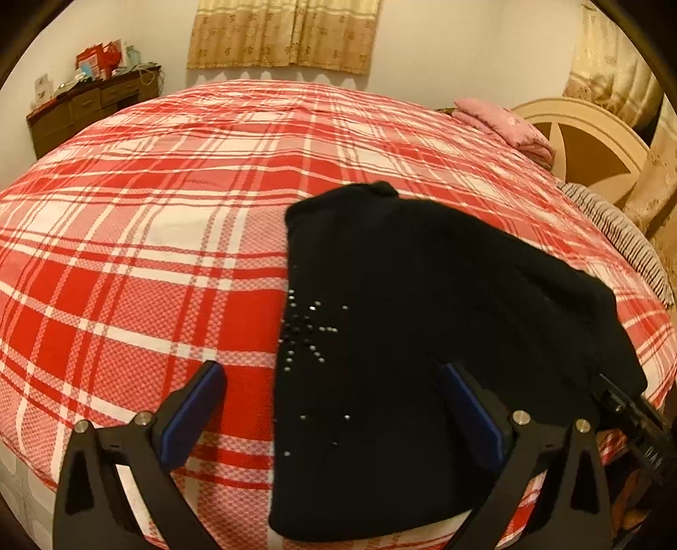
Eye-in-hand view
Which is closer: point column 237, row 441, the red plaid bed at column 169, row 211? Looks like point column 237, row 441.
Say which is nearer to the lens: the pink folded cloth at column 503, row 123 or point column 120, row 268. It looks like point column 120, row 268 is nearer.
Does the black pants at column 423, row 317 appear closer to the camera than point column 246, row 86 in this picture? Yes.
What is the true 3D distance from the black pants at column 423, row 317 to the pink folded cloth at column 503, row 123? roughly 134.3 centimeters
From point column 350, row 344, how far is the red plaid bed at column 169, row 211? It comes to 15.8 centimeters.
